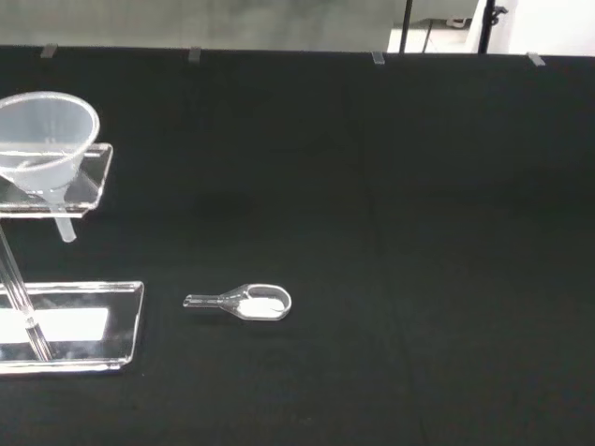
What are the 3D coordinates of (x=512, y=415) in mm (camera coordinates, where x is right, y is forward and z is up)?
(190, 511, -171)

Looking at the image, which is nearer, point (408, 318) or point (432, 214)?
point (408, 318)

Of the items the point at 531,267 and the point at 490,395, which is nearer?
the point at 490,395

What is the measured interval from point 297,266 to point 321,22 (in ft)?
3.16

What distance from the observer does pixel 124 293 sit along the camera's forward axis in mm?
581

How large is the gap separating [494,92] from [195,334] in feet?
2.12

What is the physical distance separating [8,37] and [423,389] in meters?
1.30

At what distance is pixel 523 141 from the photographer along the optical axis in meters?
0.83

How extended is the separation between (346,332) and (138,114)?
0.46 meters

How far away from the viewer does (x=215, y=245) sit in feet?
2.10

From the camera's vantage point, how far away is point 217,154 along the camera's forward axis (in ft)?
2.51

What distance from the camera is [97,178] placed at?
0.42 m

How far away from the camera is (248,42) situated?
1.43 metres

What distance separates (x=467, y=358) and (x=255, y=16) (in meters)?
1.07

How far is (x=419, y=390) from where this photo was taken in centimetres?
52.3

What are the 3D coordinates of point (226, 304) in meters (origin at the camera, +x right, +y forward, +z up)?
(-0.071, 0.574, -0.082)

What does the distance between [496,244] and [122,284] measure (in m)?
0.42

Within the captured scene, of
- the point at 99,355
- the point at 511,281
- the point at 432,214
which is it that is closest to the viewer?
the point at 99,355

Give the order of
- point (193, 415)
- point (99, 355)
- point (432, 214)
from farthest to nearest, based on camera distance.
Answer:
point (432, 214) > point (99, 355) > point (193, 415)

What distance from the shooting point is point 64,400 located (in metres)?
0.49

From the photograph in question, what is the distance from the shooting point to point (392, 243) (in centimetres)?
66.0

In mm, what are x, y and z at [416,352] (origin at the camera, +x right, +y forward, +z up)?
(115, 552, -125)

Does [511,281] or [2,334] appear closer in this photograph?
[2,334]
